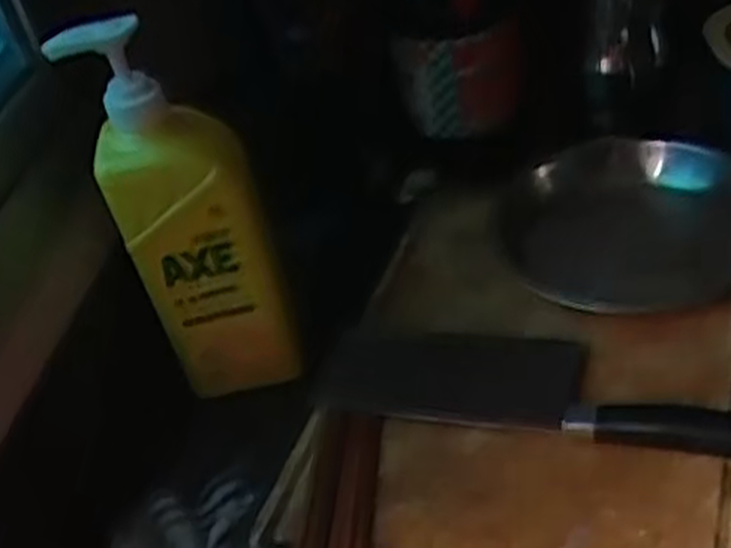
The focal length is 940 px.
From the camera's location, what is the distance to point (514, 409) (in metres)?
0.646

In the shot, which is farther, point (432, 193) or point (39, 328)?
point (432, 193)

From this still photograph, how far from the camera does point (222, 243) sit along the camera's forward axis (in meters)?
0.606

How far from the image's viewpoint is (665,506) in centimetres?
54.2

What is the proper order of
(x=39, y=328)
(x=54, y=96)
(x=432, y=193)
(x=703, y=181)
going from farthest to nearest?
1. (x=432, y=193)
2. (x=703, y=181)
3. (x=39, y=328)
4. (x=54, y=96)

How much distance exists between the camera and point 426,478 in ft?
1.934

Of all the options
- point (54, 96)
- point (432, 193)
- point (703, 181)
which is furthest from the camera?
point (432, 193)

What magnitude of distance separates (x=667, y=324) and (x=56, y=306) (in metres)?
0.414

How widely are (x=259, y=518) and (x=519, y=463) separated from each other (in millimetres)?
167

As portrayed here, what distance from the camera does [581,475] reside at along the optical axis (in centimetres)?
57.3

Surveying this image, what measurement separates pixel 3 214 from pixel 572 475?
0.394m

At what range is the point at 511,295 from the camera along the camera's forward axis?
0.668 metres

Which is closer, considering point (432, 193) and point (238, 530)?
point (238, 530)

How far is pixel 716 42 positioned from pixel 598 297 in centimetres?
29.1

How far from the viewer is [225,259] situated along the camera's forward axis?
617mm

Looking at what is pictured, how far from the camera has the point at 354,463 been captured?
1.975 feet

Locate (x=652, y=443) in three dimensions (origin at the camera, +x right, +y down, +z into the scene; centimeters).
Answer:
(17.5, 10.4, 56.5)

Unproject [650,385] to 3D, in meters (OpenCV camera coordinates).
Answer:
(0.186, 0.073, 0.607)

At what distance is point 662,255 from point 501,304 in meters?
0.121

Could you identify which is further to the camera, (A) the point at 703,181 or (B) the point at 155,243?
(A) the point at 703,181

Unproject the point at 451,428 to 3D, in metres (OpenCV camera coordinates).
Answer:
(0.057, 0.102, 0.618)

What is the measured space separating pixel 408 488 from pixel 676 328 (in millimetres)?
216

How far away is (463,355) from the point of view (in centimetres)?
67.3
